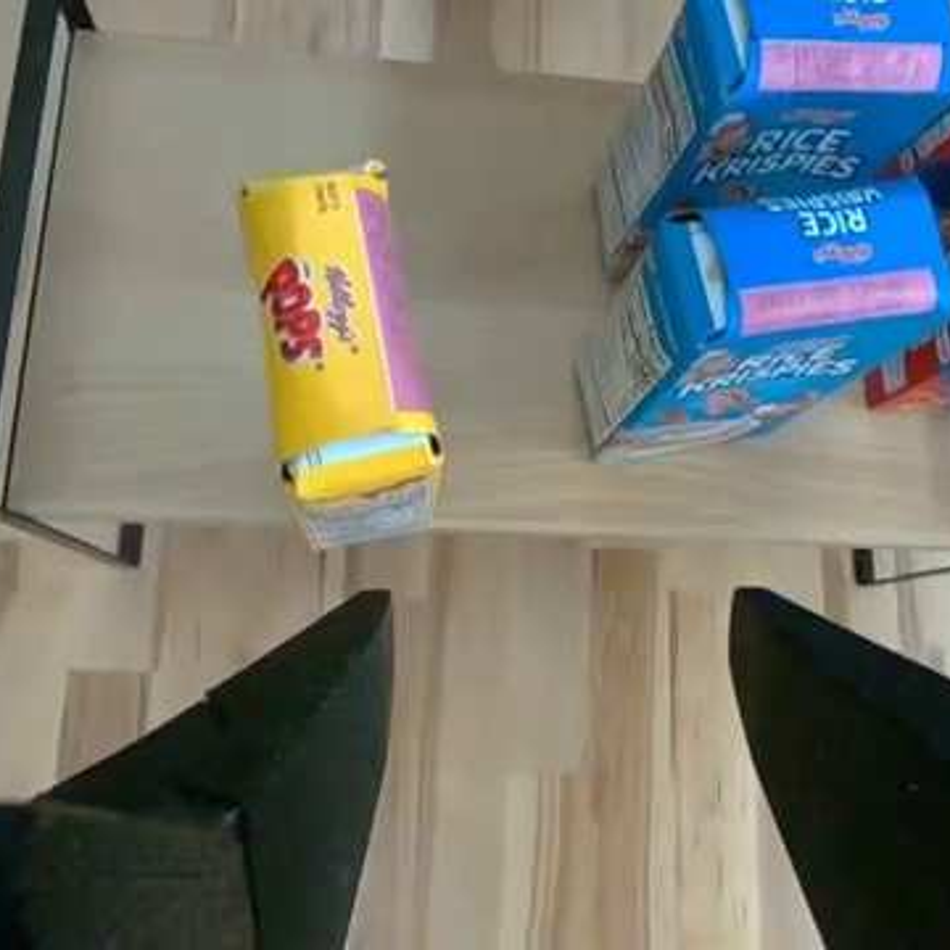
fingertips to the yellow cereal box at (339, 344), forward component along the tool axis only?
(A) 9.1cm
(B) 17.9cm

(A) 9.1cm

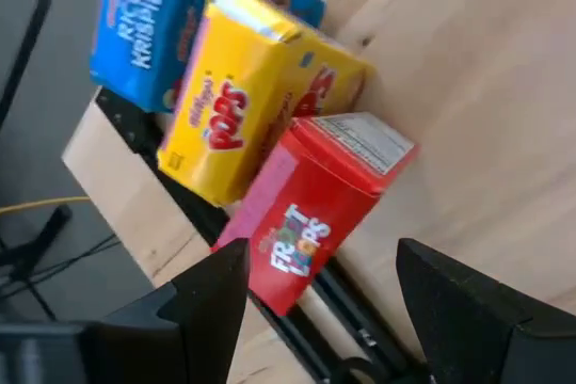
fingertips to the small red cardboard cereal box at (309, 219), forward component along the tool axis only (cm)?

1.8cm

